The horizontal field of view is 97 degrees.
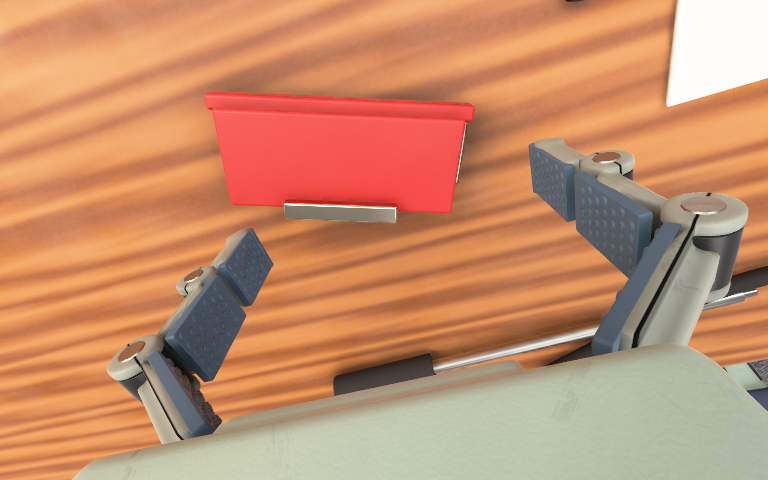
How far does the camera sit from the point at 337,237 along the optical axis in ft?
0.717

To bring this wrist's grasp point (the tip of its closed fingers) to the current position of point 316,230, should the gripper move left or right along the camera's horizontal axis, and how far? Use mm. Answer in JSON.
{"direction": "left", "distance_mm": 45}

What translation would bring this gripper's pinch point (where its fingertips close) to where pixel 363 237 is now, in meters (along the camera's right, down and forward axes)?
(-0.016, 0.014, 0.049)

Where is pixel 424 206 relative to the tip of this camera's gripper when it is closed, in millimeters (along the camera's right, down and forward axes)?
(19, -3, 14)

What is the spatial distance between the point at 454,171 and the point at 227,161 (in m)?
0.115

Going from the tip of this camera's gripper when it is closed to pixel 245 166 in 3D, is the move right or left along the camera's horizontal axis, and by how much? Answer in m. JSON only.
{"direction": "left", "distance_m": 0.072}

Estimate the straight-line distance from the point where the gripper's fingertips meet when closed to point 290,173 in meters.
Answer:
0.054

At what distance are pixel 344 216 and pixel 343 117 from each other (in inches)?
1.95

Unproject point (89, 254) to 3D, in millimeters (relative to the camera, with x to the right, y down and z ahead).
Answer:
(-194, 10, 224)

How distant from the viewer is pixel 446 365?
26.1cm

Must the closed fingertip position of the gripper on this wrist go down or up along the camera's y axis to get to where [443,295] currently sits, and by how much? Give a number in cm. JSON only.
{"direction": "down", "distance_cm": 5.5}

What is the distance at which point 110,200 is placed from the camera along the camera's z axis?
8.05 inches

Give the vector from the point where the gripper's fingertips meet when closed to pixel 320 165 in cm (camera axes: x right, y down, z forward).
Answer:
(-3.4, -2.2, 0.2)

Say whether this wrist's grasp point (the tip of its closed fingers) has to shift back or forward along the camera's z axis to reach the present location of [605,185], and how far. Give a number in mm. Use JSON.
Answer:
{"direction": "back", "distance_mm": 63}

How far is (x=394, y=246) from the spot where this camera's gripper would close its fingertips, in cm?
5.6

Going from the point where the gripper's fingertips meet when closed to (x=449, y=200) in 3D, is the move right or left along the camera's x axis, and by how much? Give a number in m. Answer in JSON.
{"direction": "right", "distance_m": 0.033}

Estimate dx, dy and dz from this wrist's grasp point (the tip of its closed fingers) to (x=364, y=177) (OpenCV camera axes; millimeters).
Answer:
(-12, -17, 5)

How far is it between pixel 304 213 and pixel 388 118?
64 mm

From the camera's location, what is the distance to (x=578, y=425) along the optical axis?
37 millimetres

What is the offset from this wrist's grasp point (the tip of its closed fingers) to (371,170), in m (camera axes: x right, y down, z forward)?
(-0.009, -0.020, 0.004)
